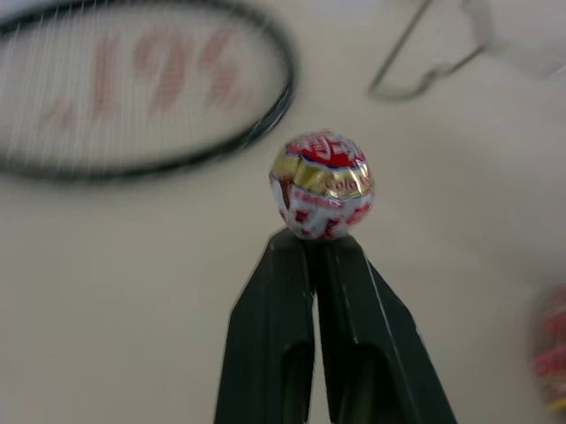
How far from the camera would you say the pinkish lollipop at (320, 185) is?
approximately 7.6 centimetres
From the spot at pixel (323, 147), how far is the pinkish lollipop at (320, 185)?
approximately 1.0 centimetres
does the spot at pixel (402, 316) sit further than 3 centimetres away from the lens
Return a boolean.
true
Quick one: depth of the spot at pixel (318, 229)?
approximately 7.9 centimetres
